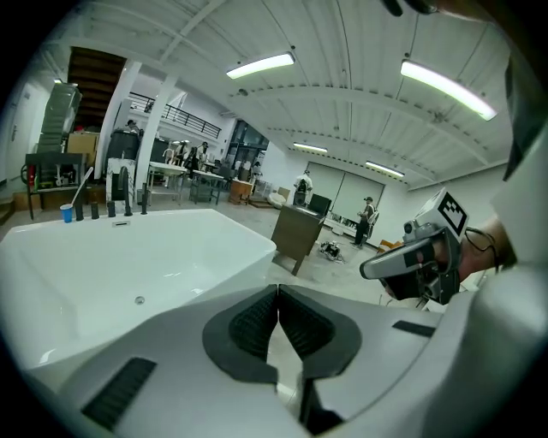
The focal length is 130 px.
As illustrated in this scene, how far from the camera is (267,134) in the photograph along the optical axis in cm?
424.2

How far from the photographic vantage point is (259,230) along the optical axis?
2702 millimetres

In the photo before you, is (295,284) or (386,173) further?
(386,173)

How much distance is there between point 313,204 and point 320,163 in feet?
11.891

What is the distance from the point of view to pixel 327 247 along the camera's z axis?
2653 millimetres

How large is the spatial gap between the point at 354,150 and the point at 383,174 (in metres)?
2.402

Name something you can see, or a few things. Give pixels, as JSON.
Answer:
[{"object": "tub", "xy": [103, 256]}]

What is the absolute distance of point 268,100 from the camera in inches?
96.60

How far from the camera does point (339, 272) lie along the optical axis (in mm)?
1971

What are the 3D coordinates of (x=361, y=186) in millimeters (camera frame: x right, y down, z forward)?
(3673, -1472, 4864)

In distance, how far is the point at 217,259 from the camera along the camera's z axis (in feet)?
2.895

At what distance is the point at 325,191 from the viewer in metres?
5.485

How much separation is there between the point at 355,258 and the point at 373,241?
2814 mm

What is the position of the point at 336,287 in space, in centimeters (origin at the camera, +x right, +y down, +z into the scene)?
(80.1, 90.1, 152.2)

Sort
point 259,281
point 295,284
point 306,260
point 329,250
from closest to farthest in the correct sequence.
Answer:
point 259,281, point 295,284, point 306,260, point 329,250

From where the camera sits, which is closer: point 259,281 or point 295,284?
point 259,281

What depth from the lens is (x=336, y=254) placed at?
2.489 meters

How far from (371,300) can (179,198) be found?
156.18 inches
